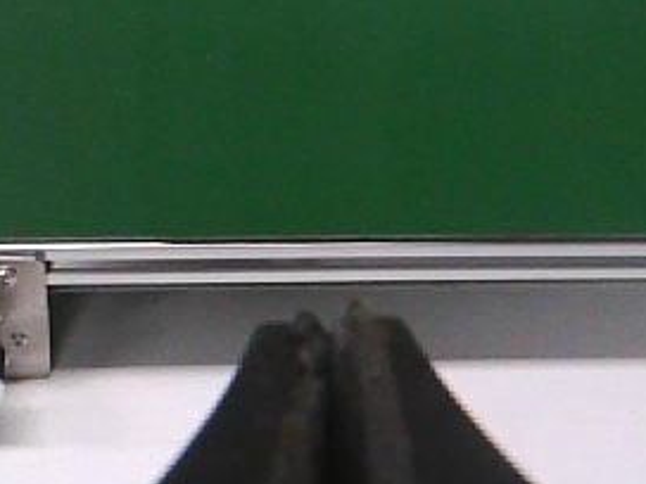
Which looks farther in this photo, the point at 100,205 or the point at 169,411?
the point at 169,411

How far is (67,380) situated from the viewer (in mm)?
405

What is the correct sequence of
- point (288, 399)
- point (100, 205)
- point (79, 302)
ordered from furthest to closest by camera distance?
point (79, 302)
point (100, 205)
point (288, 399)

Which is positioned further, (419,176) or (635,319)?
(635,319)

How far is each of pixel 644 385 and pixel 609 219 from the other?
0.079 m

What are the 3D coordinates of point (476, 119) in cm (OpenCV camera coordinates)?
(5.3, -4.2, 40.1)

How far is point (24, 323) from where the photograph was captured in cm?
37.7

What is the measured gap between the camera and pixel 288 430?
94 millimetres

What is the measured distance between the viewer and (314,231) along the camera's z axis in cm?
36.5

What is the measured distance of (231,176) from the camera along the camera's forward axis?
375 mm

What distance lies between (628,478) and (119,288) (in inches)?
7.15

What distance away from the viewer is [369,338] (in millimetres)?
110

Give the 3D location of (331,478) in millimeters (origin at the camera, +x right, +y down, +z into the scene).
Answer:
(1, 22, 110)

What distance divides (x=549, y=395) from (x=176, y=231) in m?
0.150

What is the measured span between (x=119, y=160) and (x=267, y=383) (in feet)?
0.923

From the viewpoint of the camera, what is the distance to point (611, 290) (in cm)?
45.2

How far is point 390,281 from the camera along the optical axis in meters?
0.385

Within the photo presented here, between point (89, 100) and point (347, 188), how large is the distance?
9.3 centimetres

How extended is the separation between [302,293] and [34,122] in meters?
0.117

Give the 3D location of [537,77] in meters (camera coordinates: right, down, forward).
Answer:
(0.078, -0.059, 0.416)

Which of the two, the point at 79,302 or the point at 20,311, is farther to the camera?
the point at 79,302

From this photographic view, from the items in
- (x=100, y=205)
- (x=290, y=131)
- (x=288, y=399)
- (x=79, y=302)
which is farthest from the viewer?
(x=79, y=302)

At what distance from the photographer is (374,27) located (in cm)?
42.6
